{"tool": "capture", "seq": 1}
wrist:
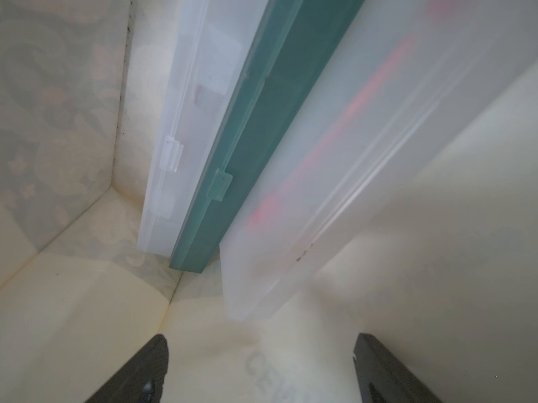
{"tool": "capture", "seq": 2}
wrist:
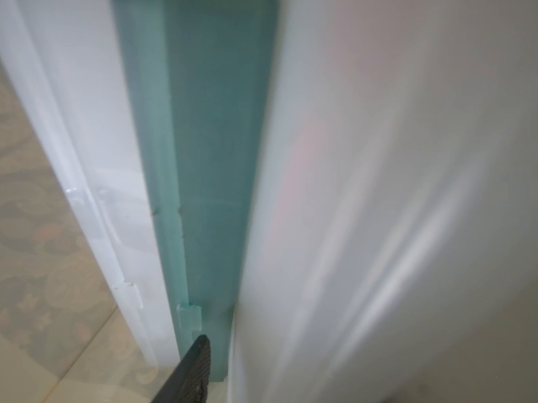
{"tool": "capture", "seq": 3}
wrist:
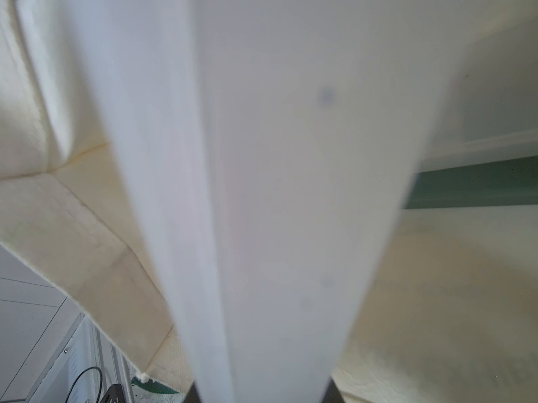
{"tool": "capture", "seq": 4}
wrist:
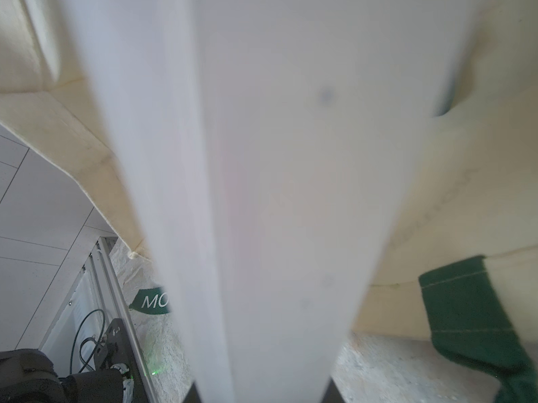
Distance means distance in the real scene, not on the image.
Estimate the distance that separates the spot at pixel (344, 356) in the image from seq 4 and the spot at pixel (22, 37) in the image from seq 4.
269 millimetres

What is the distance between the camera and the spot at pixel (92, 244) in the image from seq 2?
69 millimetres

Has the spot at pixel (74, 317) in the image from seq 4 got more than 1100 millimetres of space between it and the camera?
no

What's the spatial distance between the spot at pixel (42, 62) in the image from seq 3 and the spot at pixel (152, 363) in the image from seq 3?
133 millimetres

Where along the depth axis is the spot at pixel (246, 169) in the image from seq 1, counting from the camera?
108 millimetres

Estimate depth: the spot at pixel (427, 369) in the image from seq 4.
143 millimetres

